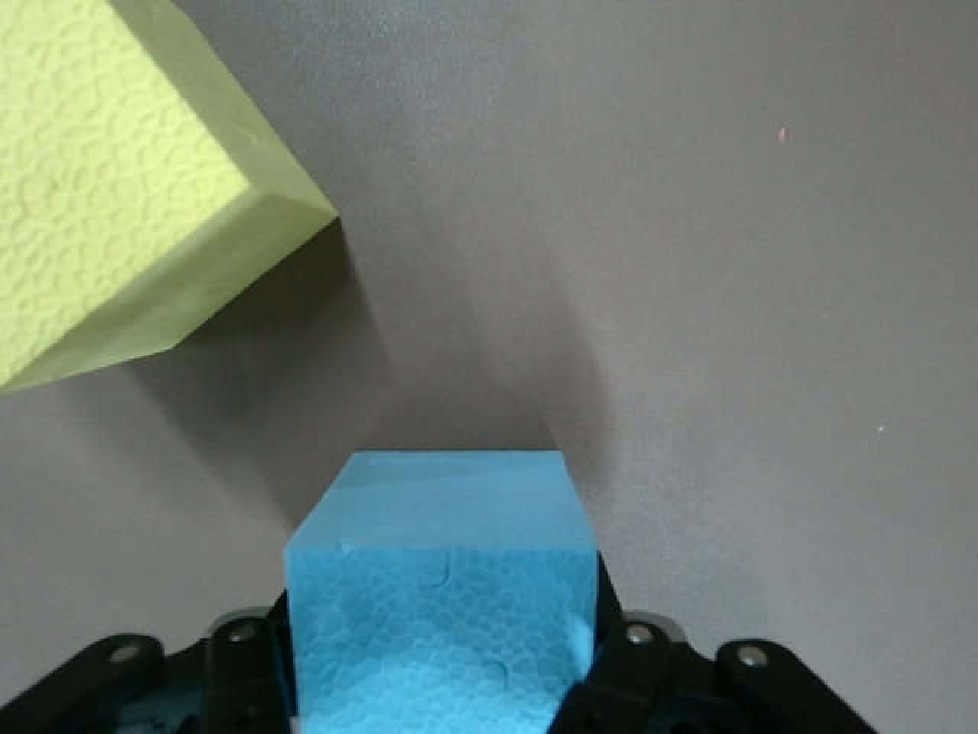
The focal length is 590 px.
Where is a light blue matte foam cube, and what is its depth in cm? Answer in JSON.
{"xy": [443, 566], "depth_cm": 10.9}
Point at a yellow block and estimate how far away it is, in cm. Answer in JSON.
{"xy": [155, 194], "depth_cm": 9.7}
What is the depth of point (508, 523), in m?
0.12
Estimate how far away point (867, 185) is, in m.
0.16
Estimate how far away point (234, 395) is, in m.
0.17
